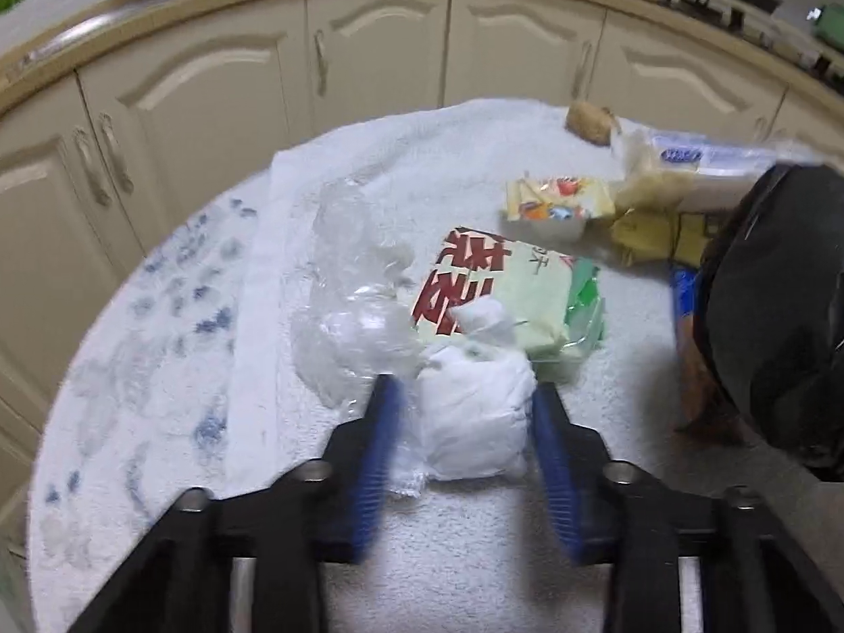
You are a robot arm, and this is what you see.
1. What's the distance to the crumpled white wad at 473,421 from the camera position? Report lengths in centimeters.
approx. 11 cm
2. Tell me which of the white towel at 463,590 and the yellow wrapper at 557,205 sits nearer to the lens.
the white towel
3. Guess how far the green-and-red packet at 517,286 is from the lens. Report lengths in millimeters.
approx. 138 mm
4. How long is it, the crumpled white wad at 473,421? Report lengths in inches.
approx. 2 in
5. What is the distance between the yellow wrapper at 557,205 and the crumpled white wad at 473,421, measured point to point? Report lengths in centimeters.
approx. 11 cm
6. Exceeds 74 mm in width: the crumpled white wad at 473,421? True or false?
false
